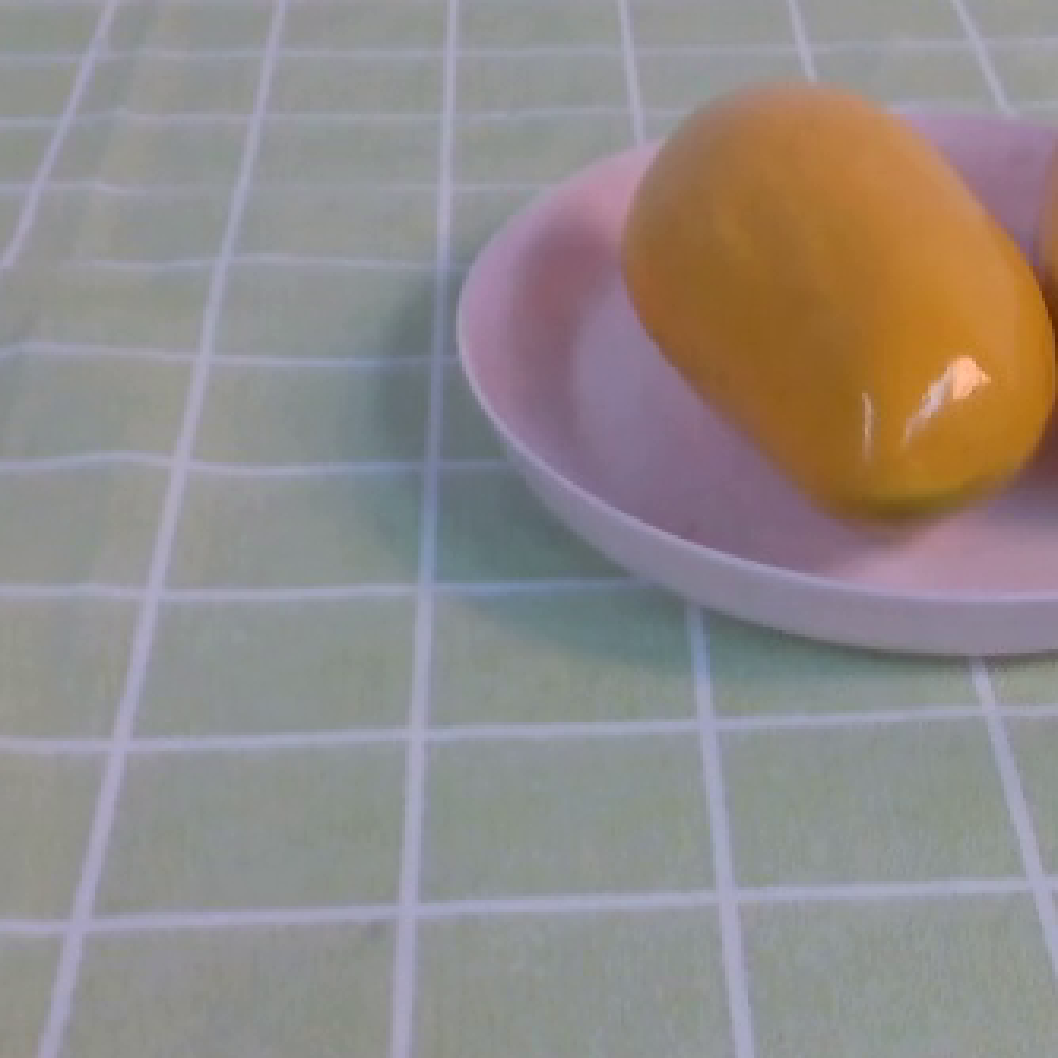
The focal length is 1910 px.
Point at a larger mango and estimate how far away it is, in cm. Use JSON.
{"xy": [825, 280], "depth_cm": 33.0}
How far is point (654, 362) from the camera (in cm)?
40.3
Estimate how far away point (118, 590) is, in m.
0.346
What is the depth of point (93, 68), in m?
0.518
